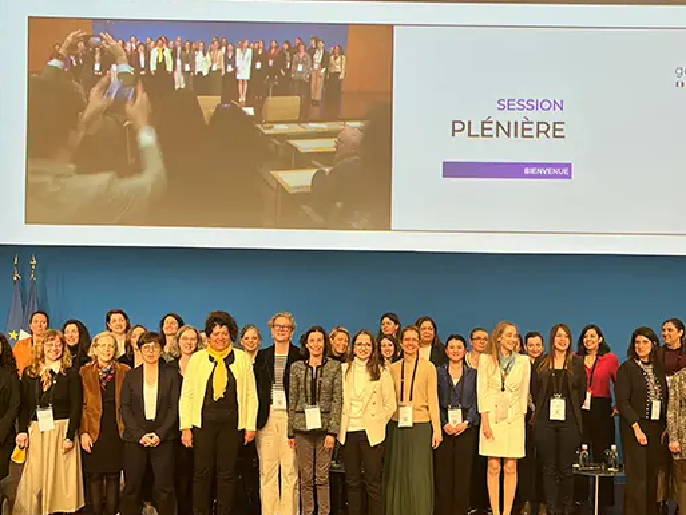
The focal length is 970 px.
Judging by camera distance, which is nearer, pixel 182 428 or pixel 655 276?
pixel 182 428

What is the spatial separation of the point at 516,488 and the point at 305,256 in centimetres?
270

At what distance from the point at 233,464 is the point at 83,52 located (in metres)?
3.85

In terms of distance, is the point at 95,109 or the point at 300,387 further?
the point at 95,109

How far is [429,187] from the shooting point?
25.7 ft

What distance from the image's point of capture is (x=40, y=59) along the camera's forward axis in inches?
313

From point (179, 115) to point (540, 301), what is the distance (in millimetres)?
3387

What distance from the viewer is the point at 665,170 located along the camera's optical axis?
25.3 feet

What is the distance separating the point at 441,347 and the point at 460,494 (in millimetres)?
1102

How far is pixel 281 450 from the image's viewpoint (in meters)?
6.02

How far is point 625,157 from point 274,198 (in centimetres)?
285

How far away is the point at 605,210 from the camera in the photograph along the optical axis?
7772 mm

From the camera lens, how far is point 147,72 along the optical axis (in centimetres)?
795

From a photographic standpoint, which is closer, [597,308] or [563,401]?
[563,401]

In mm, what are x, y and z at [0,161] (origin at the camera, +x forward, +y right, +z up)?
(7966, -2775, 781)

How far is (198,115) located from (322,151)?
1.05m

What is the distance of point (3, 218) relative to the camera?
26.1ft

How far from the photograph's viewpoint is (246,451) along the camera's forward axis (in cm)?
650

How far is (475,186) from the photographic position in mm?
7796

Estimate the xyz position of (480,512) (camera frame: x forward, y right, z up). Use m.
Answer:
(6.76, 0.96, -1.78)

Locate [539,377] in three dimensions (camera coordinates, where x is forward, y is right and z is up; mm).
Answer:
(6232, 1268, -777)
